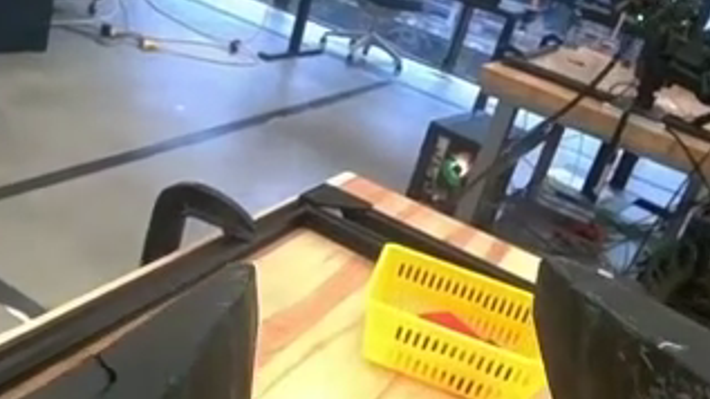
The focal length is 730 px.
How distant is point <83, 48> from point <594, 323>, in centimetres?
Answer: They're about 412.3 centimetres apart.
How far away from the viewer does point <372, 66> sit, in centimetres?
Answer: 499.9 centimetres from the camera.
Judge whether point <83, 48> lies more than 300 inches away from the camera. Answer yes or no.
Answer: No.
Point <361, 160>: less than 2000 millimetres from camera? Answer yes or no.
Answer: No.
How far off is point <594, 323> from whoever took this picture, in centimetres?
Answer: Somewhere near 8.8 centimetres.
